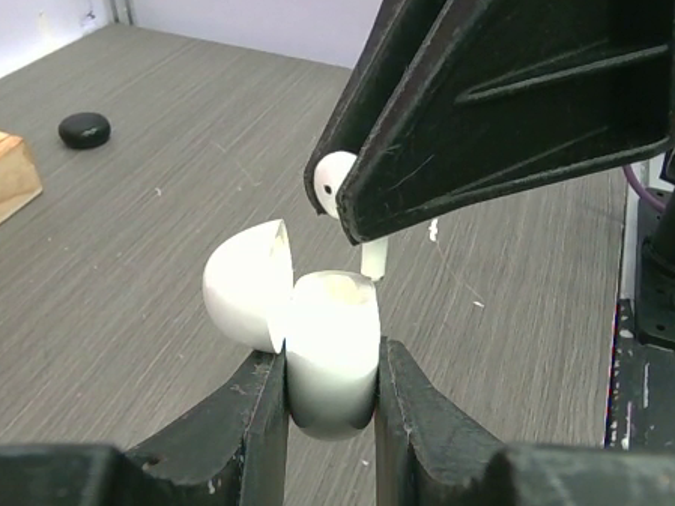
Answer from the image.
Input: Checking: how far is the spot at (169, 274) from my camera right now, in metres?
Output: Approximately 0.449 m.
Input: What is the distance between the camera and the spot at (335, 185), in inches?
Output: Approximately 5.4 in.
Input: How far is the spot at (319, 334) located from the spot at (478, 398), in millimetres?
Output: Approximately 276 mm.
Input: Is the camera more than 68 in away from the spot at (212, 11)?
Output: No.
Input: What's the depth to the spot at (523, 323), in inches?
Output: Approximately 16.6 in.
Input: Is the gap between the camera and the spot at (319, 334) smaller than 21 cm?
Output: Yes.
